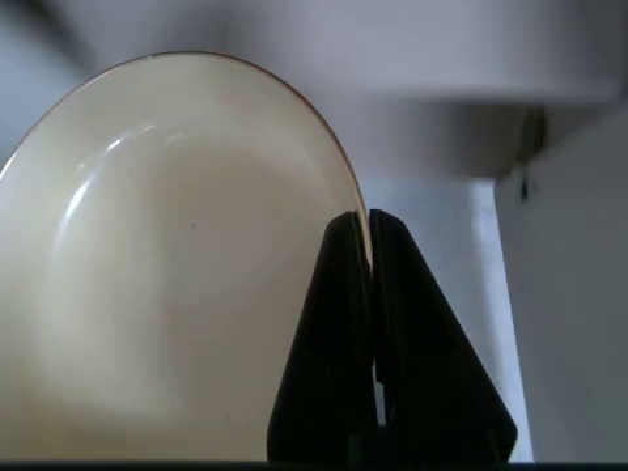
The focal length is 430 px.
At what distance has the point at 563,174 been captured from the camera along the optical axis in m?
0.395

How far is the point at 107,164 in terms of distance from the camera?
0.555ft

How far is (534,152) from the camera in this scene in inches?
18.08

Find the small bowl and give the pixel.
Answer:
(165, 262)

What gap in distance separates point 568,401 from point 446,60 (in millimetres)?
365

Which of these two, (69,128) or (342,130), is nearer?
(69,128)

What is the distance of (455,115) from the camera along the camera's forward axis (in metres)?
0.588

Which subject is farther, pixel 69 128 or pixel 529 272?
pixel 529 272

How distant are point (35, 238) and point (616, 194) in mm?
372

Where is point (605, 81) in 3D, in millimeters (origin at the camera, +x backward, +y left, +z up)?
(-294, -208, 110)

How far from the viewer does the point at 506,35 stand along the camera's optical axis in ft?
0.991

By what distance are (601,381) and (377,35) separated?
1.146 ft

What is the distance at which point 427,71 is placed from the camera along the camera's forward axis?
0.313m

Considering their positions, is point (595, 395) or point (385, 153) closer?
point (595, 395)

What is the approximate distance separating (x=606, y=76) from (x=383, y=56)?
0.159 meters

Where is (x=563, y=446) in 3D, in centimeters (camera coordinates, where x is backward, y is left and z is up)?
(-45.5, -27.3, -23.2)

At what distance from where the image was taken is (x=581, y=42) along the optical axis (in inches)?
11.58

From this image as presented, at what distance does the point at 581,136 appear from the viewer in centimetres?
36.0
